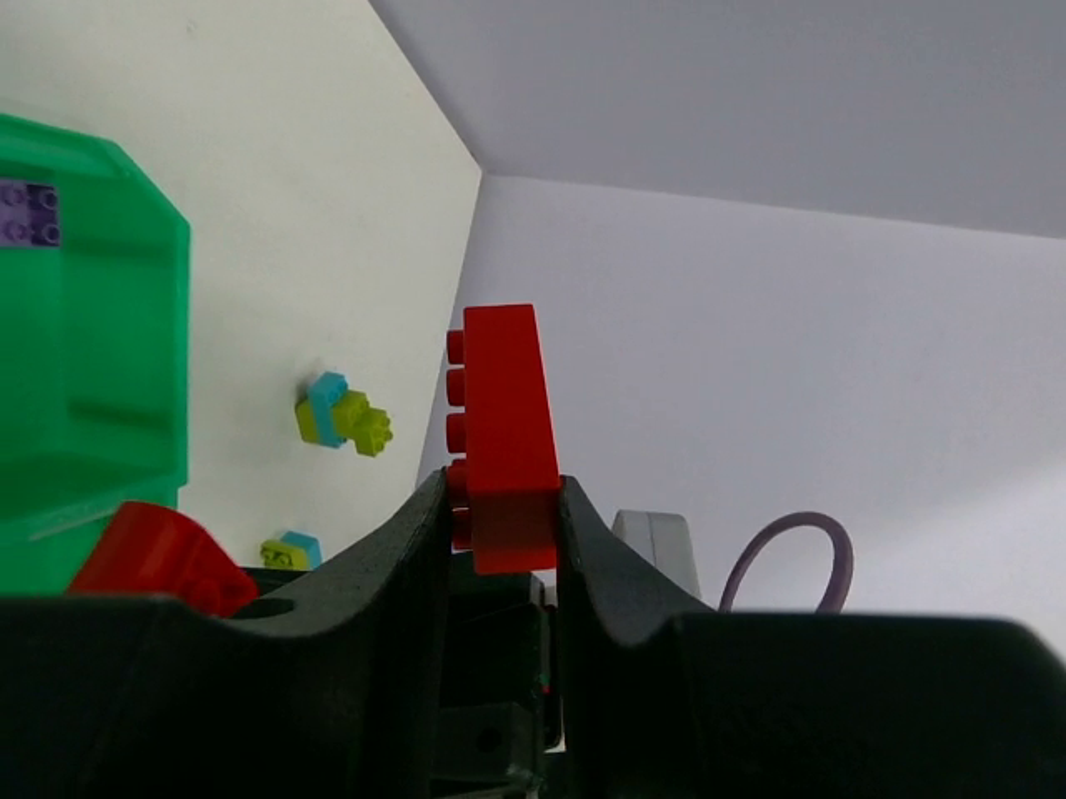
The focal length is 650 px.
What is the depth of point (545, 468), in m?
0.14
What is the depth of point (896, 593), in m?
0.80
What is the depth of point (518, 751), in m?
0.19
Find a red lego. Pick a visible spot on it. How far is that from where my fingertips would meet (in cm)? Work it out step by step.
Where the fingertips would meet: pixel (504, 481), depth ≈ 14.9 cm
Red lego: pixel (505, 486), depth ≈ 13.4 cm
Forward = object depth - fingertip depth = 13.4 - 14.9 = -1.5 cm
Right of the fingertips ≈ 0.1 cm
Down from the fingertips ≈ -0.1 cm
Distance = √(forward² + right² + down²) = √((-1.5)² + 0.1² + (-0.1)²) = 1.5 cm
